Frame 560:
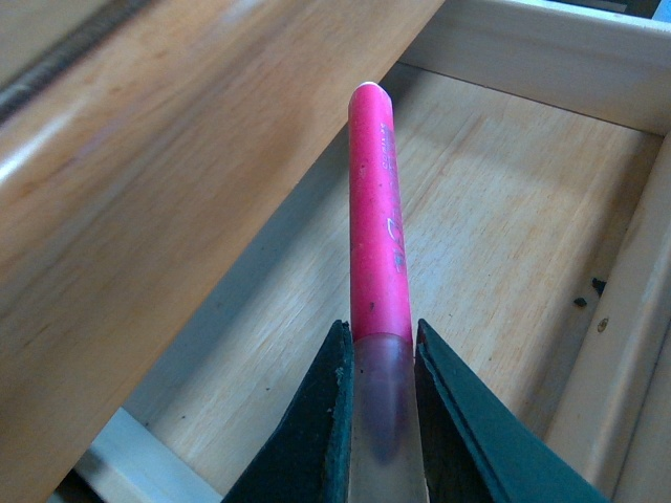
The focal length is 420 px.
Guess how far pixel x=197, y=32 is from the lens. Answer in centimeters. 8.4
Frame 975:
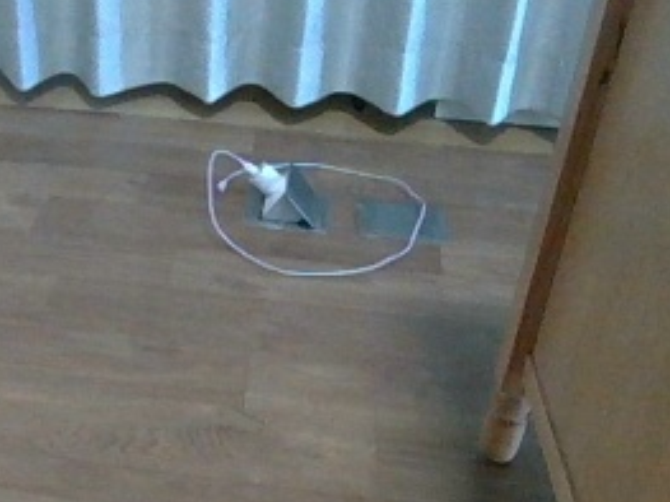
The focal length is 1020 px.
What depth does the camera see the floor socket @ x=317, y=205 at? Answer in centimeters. 154.6
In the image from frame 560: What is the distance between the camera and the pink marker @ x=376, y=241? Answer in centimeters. 11.4
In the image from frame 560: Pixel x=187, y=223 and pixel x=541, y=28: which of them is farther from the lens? pixel x=541, y=28
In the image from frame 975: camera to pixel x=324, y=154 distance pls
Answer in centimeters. 173.4
